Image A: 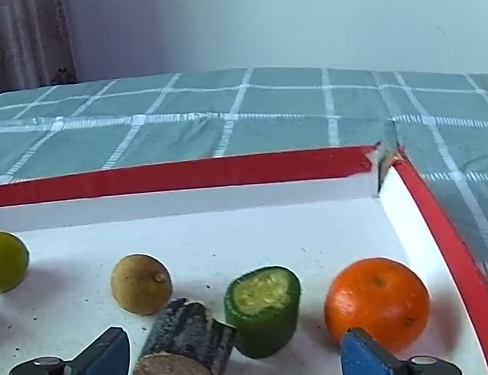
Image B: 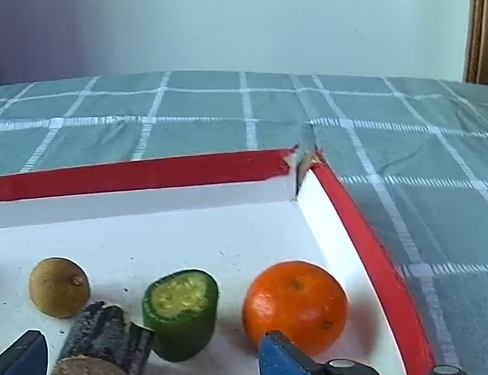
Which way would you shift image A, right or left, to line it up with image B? left
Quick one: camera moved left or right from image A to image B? right
